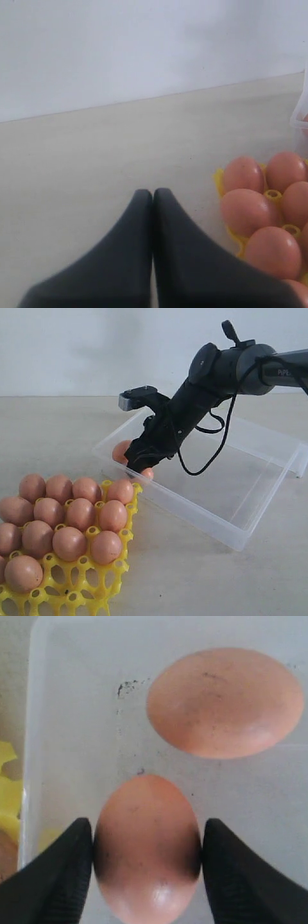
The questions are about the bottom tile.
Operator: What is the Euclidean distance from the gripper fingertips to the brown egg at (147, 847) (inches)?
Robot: ~0.7 inches.
